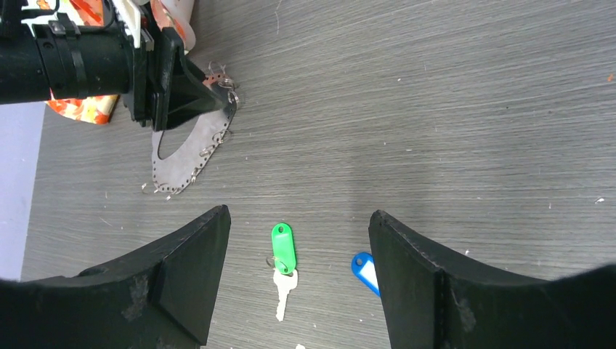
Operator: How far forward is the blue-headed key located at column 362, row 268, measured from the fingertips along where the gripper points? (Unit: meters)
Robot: 0.031
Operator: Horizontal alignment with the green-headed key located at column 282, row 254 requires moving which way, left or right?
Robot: left
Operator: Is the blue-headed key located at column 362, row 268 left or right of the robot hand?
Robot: right
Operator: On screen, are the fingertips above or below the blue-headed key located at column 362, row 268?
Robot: above
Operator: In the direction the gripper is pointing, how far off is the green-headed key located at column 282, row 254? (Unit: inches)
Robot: 2.2
